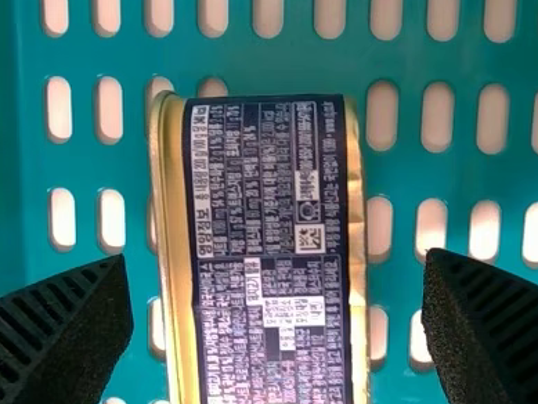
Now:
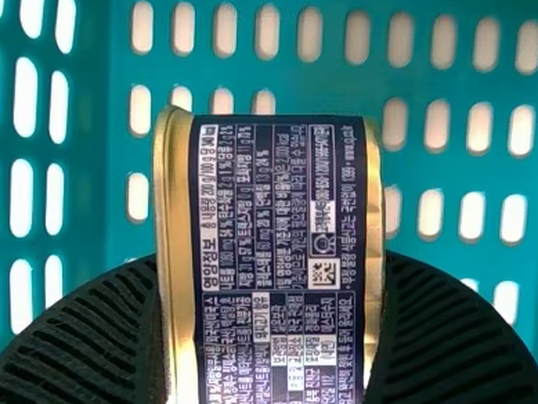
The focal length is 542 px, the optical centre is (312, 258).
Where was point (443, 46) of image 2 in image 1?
[443, 10]
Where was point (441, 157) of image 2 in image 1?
[444, 156]
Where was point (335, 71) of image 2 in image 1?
[303, 48]
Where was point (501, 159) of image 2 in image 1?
[522, 159]
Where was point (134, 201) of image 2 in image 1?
[60, 223]
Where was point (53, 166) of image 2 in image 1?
out of view
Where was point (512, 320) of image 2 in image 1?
hidden
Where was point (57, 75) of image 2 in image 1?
out of view
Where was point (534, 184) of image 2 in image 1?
out of view
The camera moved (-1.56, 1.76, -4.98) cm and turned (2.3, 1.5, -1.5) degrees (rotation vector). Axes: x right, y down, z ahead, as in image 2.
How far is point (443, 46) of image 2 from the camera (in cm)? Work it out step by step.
In image 1: (443, 10)
Lens distortion: small
Corrected for the turn = (443, 10) rotated by (-2.3, -1.5, 1.5) degrees = (432, 40)
Disparity in x = 432 - 443 = -11 px
Pixels from centre = 432 - 312 = 120 px
Depth = (focal length · move right - pixels from centre · move ahead) / disparity = (542 · (-1.56) - 120 · (-4.98)) / (-11) = (-845.52 - (-597.6)) / (-11) = -247.92 / (-11) = 22.5 cm
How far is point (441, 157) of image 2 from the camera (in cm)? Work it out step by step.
In image 1: (444, 156)
Lens distortion: small
Corrected for the turn = (444, 156) rotated by (-2.3, -1.5, 1.5) degrees = (431, 182)
Disparity in y = 182 - 157 = 25 px
Pixels from centre = 182 - 258 = -76 px
Depth = (focal length · move down - pixels from centre · move ahead) / disparity = (542 · 1.76 - (-76) · (-4.98)) / 25 = (953.92 - 378.48) / 25 = 575.44 / 25 = 23.0 cm
